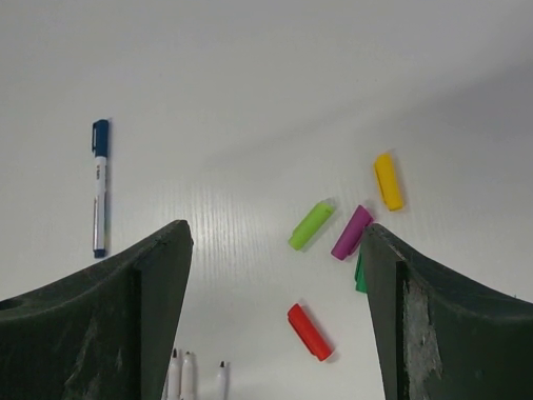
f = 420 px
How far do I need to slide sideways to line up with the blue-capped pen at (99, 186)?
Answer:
About 183 mm to the left.
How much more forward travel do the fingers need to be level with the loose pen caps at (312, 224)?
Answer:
About 91 mm, forward only.
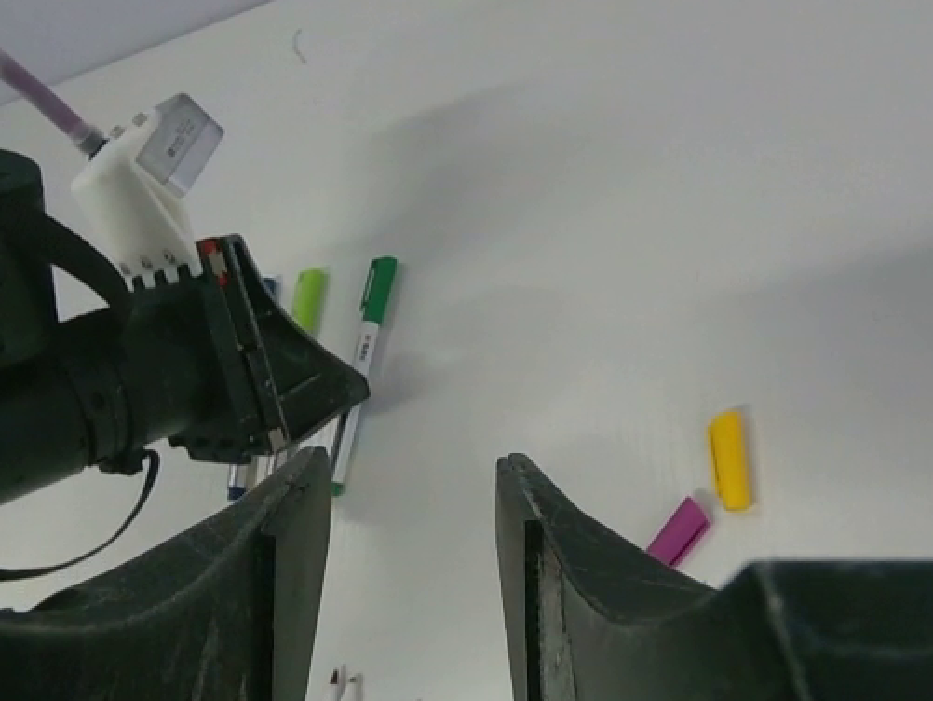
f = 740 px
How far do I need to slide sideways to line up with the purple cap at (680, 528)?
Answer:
About 104 mm to the right.
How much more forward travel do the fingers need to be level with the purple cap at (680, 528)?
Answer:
About 67 mm, forward only.
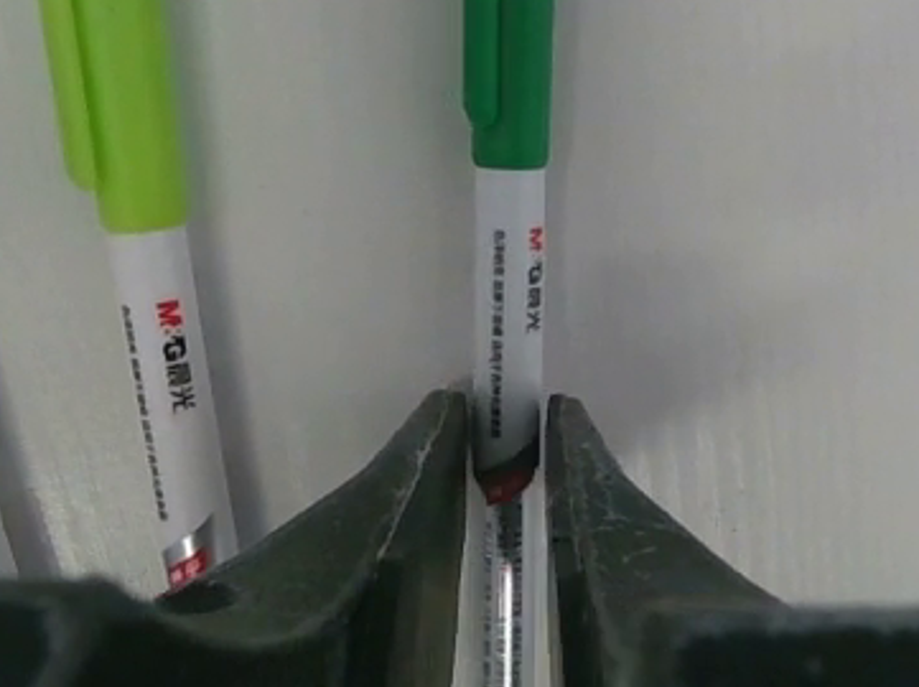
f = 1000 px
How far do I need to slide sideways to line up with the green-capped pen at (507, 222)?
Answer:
About 7 mm to the left.
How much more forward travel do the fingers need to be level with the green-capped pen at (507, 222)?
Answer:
About 17 mm, forward only.
